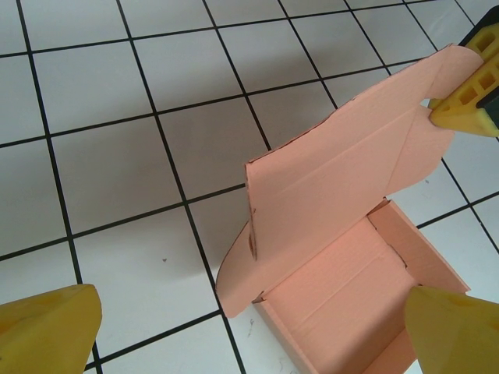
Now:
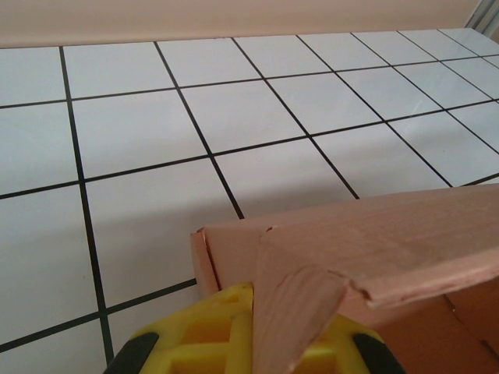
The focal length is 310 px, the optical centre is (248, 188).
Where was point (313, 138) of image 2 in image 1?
[324, 81]
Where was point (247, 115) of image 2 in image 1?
[273, 58]
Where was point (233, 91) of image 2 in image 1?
[262, 32]
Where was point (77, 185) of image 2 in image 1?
[153, 117]
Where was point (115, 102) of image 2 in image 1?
[167, 42]
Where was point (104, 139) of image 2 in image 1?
[165, 78]
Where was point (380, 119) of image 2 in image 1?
[381, 64]
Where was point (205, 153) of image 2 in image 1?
[241, 92]
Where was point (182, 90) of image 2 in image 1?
[220, 30]
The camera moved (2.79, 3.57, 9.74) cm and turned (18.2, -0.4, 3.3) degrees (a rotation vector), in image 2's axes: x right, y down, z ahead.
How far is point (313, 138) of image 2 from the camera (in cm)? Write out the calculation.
Same point in image 1: (324, 81)
Lens distortion: small
With the camera's turn undone = (324, 81) rotated by (-18.2, 0.4, -3.3) degrees = (319, 179)
Parallax in y = 179 - 138 = 41 px
Pixels from centre = 179 - 188 = -9 px
Depth = (focal length × move down - pixels from centre × move ahead) / parallax = (310 × 3.57 - (-9) × 9.74) / 41 = (1106.7 - (-87.66)) / 41 = 1194.36 / 41 = 29.1 cm
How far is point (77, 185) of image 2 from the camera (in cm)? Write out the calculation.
Same point in image 1: (153, 117)
Lens distortion: small
With the camera's turn undone = (153, 117) rotated by (-18.2, 0.4, -3.3) degrees = (156, 222)
Parallax in x = 156 - 77 = 79 px
Pixels from centre = 156 - 248 = -92 px
Depth = (focal length × move right - pixels from centre × move ahead) / parallax = (310 × 2.79 - (-92) × 9.74) / 79 = (864.9 - (-896.08)) / 79 = 1760.98 / 79 = 22.3 cm
